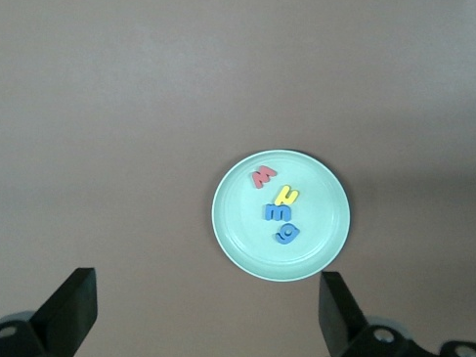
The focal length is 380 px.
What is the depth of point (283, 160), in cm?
55.8
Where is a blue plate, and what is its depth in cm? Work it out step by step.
Location: (289, 249)
Edges: (212, 215), (349, 215)
Size in the image = 349 - 212 = 137 px
True size ~ 19.9 cm
Depth = focal length * true size / size in the image = 380 * 19.9 / 137 = 55.2 cm
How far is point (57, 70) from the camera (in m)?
0.592
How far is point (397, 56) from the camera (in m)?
0.524
